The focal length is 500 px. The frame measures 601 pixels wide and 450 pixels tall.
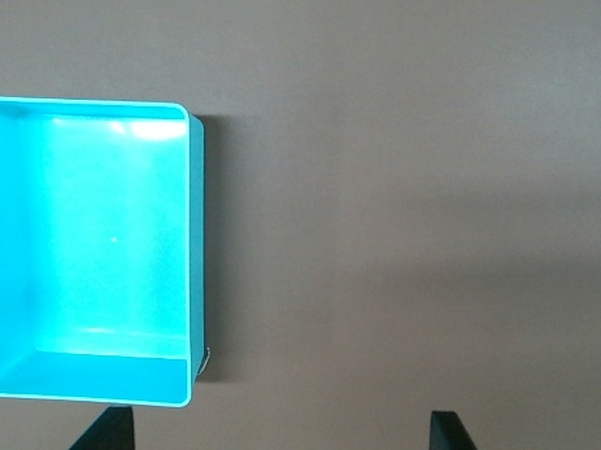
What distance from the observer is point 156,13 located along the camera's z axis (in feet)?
1.897

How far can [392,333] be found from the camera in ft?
2.045

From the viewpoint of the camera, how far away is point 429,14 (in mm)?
565

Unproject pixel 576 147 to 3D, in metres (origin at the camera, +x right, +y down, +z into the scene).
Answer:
(0.322, -0.091, 0.579)

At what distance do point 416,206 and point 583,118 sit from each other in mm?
216

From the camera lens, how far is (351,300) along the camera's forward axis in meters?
0.619

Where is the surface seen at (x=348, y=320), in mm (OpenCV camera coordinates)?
(60, 120, 623)

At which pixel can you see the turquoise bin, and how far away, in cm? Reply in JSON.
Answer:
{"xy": [78, 252], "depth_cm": 62.3}

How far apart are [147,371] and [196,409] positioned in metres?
0.093

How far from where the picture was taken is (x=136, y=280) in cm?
62.6

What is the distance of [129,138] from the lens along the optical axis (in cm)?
59.9

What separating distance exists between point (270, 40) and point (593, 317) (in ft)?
1.687

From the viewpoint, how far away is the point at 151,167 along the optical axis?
603mm

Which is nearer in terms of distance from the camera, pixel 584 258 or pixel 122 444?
pixel 122 444

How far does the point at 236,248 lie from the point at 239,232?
0.064 feet

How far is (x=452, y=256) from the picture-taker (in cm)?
60.5

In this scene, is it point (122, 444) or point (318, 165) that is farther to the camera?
point (318, 165)

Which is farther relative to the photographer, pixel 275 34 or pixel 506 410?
pixel 506 410
